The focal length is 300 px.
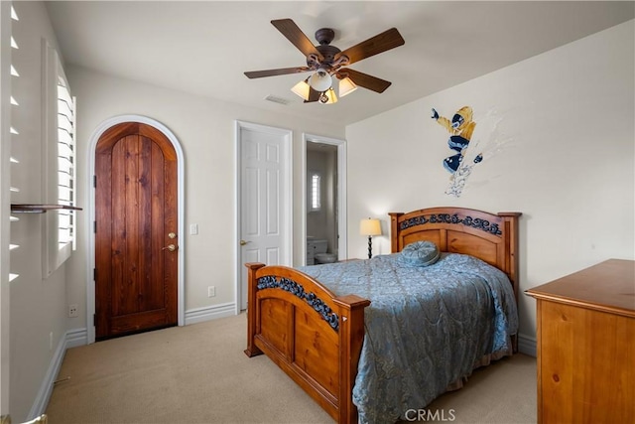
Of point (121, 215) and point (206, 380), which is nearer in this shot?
point (206, 380)

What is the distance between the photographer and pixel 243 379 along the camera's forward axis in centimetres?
233

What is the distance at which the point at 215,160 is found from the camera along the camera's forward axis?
368 cm

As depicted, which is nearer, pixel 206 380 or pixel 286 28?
pixel 286 28

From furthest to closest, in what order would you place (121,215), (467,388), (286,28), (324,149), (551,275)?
(324,149) → (121,215) → (551,275) → (467,388) → (286,28)

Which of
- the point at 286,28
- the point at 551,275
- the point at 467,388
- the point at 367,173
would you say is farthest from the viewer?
the point at 367,173

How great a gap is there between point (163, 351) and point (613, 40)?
15.1 feet

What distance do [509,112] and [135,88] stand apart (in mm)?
3808

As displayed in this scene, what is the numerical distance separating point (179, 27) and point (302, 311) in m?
2.30

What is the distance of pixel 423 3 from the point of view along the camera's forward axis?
202 centimetres

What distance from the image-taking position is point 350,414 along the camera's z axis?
5.38 feet

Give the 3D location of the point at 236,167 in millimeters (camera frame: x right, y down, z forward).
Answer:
(-1015, -561, 3787)

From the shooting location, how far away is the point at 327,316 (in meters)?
1.85

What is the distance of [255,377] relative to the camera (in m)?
2.35

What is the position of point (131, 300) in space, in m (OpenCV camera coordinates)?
(-1.97, 0.93, 3.19)

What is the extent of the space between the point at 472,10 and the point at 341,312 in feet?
7.24

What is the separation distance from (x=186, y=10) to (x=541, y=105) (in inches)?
119

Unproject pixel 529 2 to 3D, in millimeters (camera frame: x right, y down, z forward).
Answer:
(1425, -1409, 2029)

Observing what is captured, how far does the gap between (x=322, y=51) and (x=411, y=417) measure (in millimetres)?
2492

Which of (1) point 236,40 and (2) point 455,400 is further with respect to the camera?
(1) point 236,40

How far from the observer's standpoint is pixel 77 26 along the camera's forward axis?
2273 mm

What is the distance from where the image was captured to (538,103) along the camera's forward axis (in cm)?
273

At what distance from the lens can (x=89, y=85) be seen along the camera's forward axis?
2.96 meters
